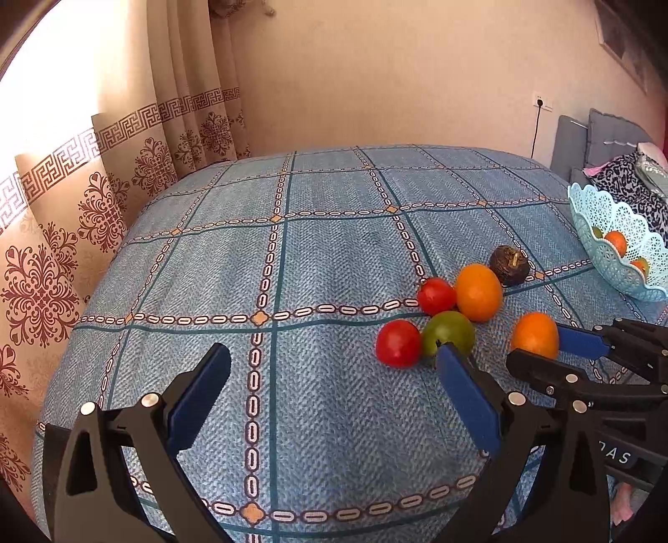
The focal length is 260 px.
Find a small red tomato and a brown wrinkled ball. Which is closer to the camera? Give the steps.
Small red tomato: at (397, 342), depth ≈ 13.3 cm
Brown wrinkled ball: at (509, 262), depth ≈ 17.7 cm
Comparison: 13.3 < 17.7
Closer: small red tomato
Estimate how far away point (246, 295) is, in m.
0.193
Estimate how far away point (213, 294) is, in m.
0.192
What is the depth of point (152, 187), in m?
0.428
